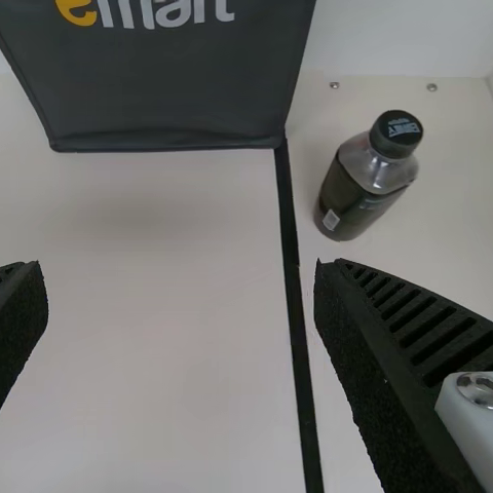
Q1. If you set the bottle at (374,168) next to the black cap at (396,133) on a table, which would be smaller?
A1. The black cap

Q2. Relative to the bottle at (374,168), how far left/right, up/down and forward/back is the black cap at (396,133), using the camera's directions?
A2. Right by 0.007 m / up by 0.024 m / back by 0.029 m

